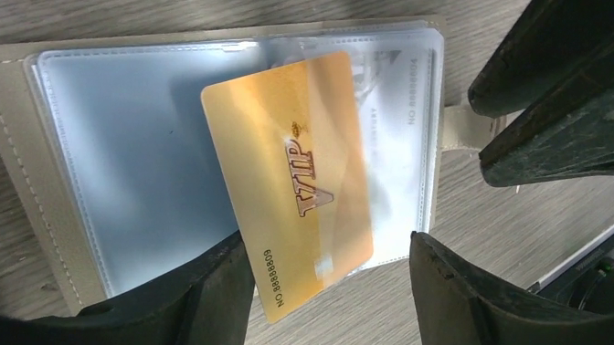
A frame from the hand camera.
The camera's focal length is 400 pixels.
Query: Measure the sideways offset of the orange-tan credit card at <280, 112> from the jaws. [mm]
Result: Looks like 15 millimeters left.
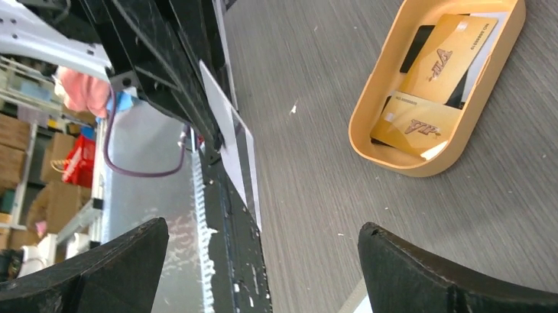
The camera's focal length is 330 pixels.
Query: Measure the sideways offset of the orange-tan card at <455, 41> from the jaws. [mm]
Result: Looks like 183 millimeters right.
